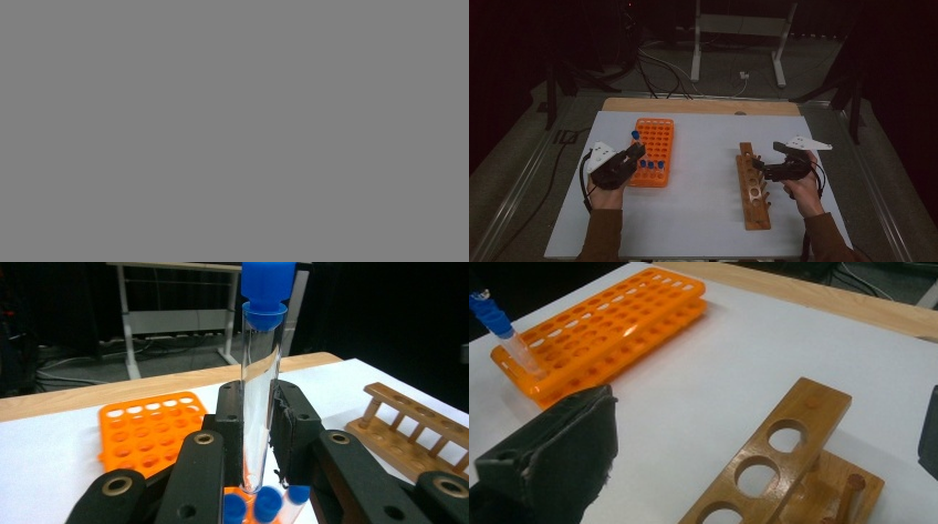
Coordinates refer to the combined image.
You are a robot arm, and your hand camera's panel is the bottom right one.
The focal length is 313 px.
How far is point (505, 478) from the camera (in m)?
0.05
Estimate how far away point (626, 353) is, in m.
0.36
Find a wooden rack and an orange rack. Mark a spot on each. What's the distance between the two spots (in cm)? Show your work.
Wooden rack: at (791, 423), depth ~ 18.2 cm
Orange rack: at (611, 315), depth ~ 38.0 cm
Difference across the image ~ 21.0 cm
Depth difference = 38.0 - 18.2 = 19.8 cm
Total distance = sqrt(difference across the image**2 + depth difference**2) = sqrt(21.0**2 + 19.8**2) = 28.9 cm
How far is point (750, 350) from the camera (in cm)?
37.0
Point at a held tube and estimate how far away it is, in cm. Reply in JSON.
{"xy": [499, 333], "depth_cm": 25.9}
